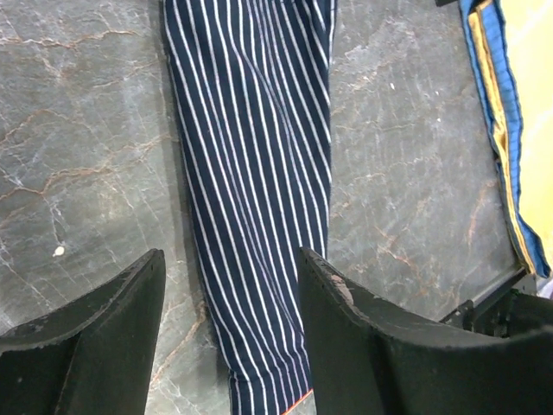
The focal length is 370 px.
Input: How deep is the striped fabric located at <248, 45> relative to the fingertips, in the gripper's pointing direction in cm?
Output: roughly 11.3 centimeters
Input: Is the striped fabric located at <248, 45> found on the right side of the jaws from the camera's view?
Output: yep
